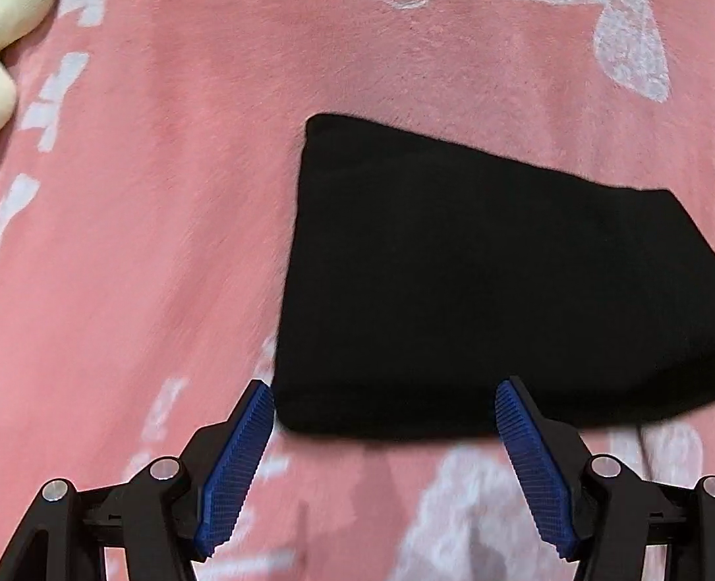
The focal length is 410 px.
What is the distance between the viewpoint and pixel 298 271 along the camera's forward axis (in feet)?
0.70

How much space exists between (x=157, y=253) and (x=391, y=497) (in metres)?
0.22

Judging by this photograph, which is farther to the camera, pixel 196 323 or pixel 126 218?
pixel 126 218

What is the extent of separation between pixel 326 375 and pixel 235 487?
0.290 feet

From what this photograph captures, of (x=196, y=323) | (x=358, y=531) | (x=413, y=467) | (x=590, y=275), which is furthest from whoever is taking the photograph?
(x=196, y=323)

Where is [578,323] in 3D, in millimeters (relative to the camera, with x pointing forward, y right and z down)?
(185, 112, 17)

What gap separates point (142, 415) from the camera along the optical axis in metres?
0.20

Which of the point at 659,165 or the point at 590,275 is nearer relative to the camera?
the point at 590,275

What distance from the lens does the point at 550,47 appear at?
11.88 inches

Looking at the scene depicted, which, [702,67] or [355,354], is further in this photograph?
[702,67]

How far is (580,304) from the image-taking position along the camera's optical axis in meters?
0.19

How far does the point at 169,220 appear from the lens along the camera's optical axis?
284mm

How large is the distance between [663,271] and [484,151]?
155 mm

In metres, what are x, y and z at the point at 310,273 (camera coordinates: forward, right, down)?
(0.208, -0.024, -0.009)

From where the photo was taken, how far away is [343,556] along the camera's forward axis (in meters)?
0.15

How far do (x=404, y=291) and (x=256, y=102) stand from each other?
0.22 metres

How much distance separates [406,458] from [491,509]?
0.162 feet

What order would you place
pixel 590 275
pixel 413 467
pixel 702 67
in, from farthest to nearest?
pixel 702 67 → pixel 590 275 → pixel 413 467

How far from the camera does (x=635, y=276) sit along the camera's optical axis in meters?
0.21

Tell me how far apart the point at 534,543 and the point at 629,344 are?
112 mm

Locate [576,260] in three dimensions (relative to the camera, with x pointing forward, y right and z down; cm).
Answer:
(21.5, 12.8, -1.7)

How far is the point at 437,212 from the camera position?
225 millimetres

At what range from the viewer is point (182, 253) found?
268mm
